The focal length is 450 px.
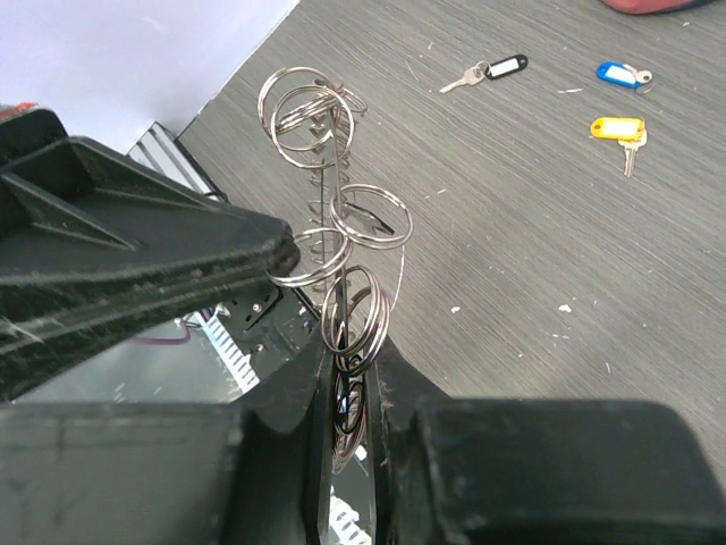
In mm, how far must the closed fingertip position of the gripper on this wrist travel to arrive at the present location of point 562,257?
363

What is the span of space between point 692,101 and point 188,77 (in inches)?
26.74

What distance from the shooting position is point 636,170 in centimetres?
43.7

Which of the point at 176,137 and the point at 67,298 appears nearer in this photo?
the point at 67,298

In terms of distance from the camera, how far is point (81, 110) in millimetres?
652

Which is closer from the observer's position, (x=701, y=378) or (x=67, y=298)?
(x=67, y=298)

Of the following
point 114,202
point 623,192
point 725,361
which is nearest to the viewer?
point 114,202

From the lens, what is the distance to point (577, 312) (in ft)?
1.40

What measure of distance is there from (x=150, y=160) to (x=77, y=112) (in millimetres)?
115

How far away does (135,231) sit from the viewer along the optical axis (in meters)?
0.11

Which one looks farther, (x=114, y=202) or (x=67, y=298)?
(x=114, y=202)

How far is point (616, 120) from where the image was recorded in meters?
0.45

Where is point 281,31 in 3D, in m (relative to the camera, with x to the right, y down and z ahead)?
(-0.115, -0.378, 0.679)

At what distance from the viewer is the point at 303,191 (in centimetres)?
58.8

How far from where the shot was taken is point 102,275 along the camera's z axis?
3.92 inches

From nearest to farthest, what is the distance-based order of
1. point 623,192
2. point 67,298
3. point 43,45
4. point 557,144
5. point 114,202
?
point 67,298, point 114,202, point 623,192, point 557,144, point 43,45

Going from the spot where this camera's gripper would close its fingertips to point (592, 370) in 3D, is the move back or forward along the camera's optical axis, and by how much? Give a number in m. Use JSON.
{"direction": "forward", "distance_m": 0.261}

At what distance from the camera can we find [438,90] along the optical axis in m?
0.55

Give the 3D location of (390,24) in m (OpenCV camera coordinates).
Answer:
(0.046, -0.343, 0.600)

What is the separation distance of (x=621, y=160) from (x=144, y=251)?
1.567 feet

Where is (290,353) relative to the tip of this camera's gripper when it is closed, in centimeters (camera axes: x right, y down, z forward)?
(-7.7, 7.3, 38.7)

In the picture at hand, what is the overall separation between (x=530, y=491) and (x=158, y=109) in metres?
0.82

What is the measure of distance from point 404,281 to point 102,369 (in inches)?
18.37

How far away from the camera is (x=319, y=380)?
9.4cm

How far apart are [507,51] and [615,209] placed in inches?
9.09

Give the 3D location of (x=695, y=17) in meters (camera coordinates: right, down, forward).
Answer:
(0.345, -0.264, 0.451)

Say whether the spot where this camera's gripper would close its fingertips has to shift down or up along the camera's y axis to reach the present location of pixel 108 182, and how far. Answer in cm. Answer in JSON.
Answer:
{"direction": "up", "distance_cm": 4.6}
